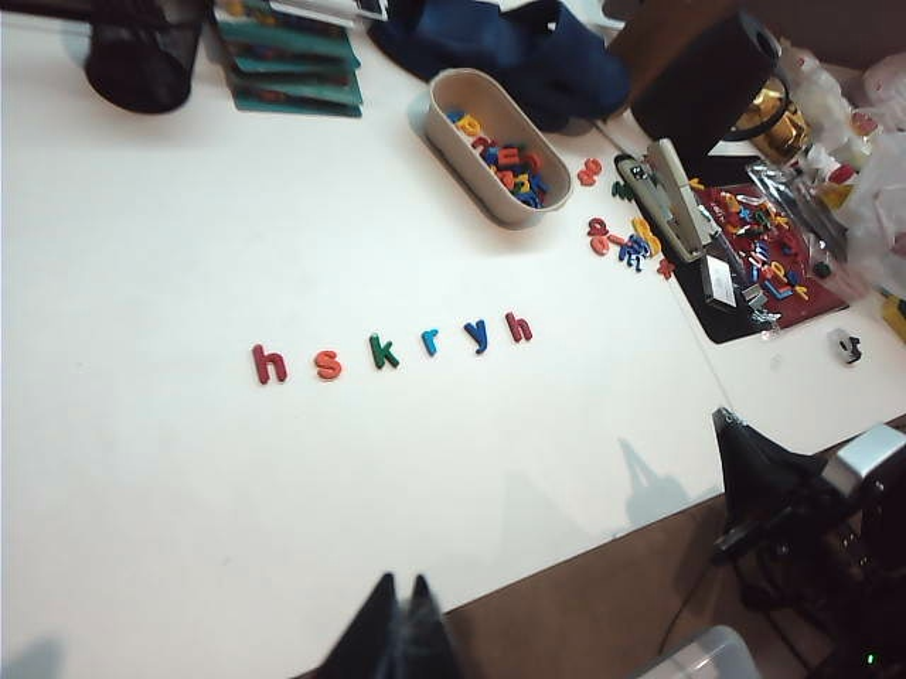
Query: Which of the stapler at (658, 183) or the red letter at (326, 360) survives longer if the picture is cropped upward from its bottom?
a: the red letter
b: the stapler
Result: b
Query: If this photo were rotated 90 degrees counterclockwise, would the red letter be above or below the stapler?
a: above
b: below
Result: b
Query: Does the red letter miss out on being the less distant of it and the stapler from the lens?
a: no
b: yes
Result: a
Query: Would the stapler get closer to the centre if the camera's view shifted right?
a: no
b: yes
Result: b
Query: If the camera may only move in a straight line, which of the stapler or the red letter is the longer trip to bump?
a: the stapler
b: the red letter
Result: a
